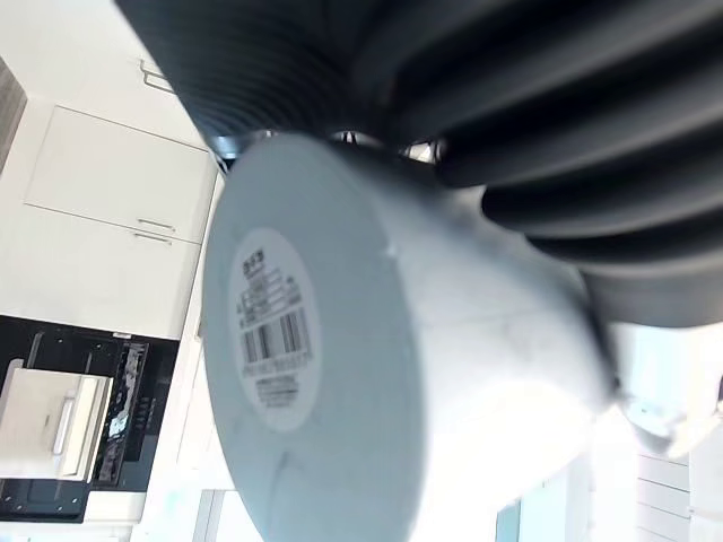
What is the direct line distance between the surface at (275, 175) and the surface at (57, 445), in millimeters?
Answer: 1531mm or so.
Figure out the depth difference between the surface at (96, 477) and the closer surface at (275, 175)
Measure in millimeters.
Answer: About 1060mm.
Tell me how far into the scene the surface at (664, 382) sits, measured from the camera. Measure in millimeters.
Answer: 65mm.
The surface at (57, 445) is how far from the camera, in millimeters?
Answer: Approximately 1087mm.
The surface at (96, 477) is how far from the surface at (555, 274), in millimeters?
Answer: About 1578mm, straight-line.
Now determine: the surface at (238, 197) or the surface at (343, 326), which is farther from the camera?
Answer: It would be the surface at (238, 197).
How far is the surface at (664, 382) to the surface at (343, 326), in millimeters?
Answer: Around 62mm.
